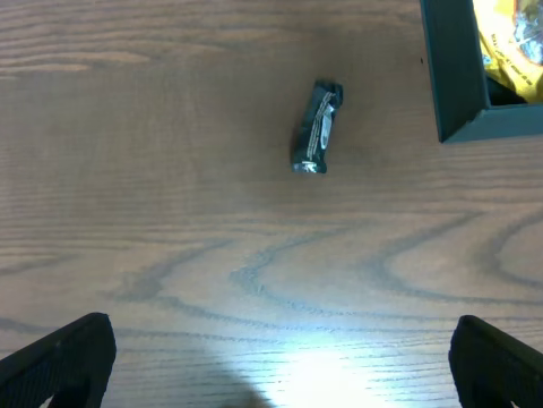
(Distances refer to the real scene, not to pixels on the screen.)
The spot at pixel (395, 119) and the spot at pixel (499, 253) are 15 centimetres apart.
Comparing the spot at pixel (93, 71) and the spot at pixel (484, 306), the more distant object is the spot at pixel (93, 71).
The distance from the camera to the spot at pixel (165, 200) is 34 centimetres.
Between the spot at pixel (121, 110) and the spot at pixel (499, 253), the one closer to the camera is the spot at pixel (499, 253).
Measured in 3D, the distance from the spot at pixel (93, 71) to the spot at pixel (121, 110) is 5 centimetres.
